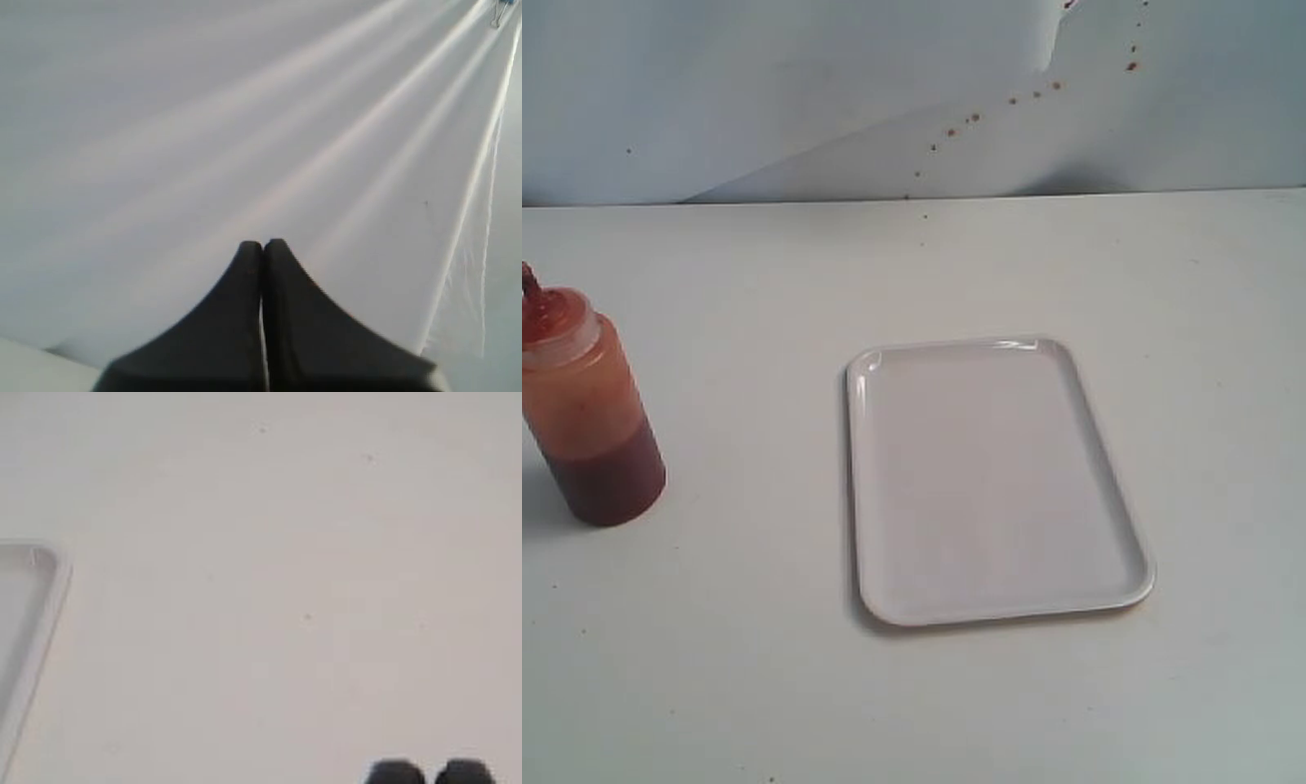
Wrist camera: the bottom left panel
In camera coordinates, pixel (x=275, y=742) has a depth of 410 mm.
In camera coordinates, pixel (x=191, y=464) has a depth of 638 mm.
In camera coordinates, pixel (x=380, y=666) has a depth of 447 mm.
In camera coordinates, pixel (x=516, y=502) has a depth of 570 mm.
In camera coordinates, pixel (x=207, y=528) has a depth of 566 mm.
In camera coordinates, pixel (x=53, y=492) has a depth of 616 mm.
